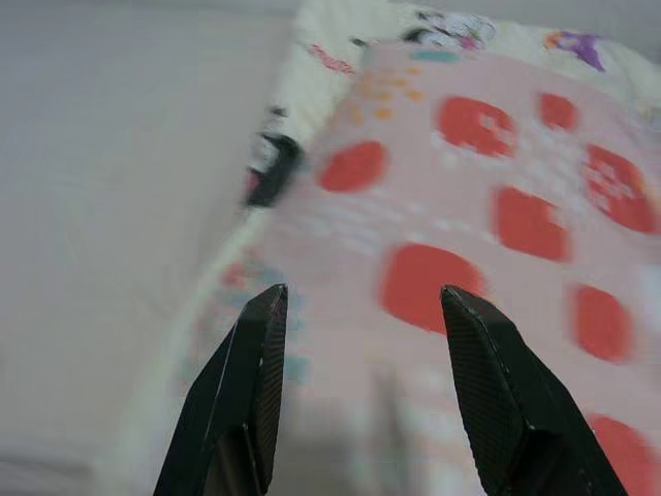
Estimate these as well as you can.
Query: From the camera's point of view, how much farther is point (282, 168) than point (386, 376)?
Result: Point (282, 168) sits deeper in the scene than point (386, 376), by 23.1 cm.
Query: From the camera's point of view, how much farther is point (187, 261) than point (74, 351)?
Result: Point (187, 261) sits deeper in the scene than point (74, 351), by 6.8 cm.
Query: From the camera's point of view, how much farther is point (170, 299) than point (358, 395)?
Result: Point (170, 299) sits deeper in the scene than point (358, 395), by 18.4 cm.
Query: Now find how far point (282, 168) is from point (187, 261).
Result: Point (187, 261) and point (282, 168) are 13.7 cm apart.
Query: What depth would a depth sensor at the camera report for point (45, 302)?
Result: Point (45, 302) sits 38.8 cm from the camera.
